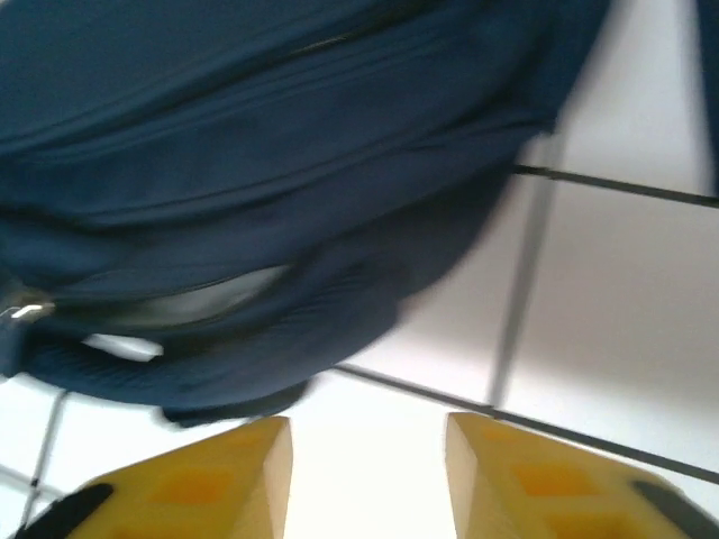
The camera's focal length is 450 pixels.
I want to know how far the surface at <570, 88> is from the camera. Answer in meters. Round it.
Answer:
0.18 m
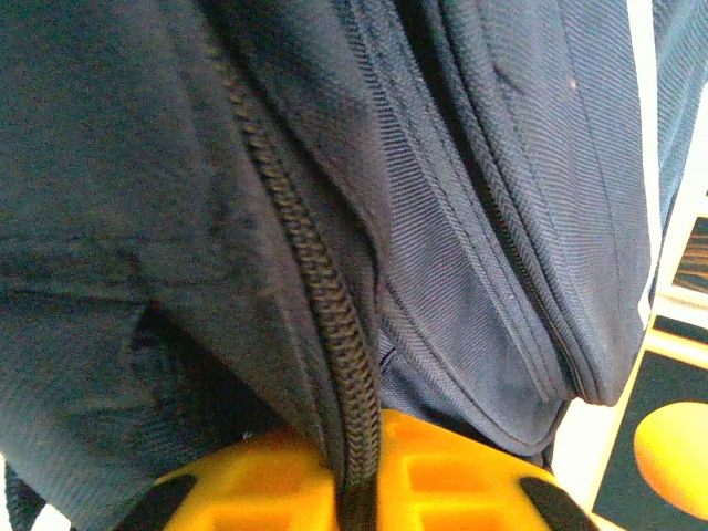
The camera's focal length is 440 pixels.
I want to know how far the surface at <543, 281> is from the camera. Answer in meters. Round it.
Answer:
0.10 m
